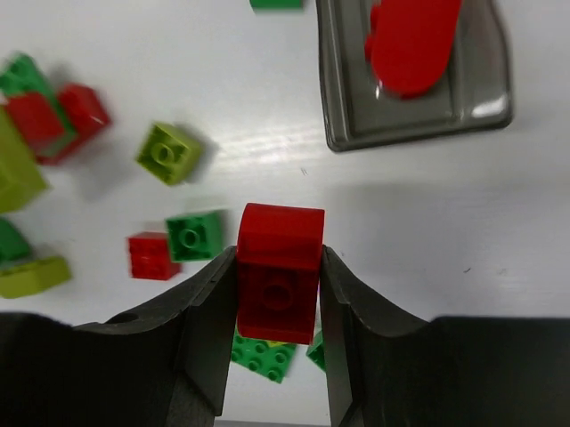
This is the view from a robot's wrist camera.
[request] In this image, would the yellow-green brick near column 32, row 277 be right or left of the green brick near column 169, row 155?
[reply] left
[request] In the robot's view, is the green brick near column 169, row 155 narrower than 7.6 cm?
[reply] yes
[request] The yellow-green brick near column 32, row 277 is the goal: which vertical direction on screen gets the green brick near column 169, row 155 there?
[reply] down
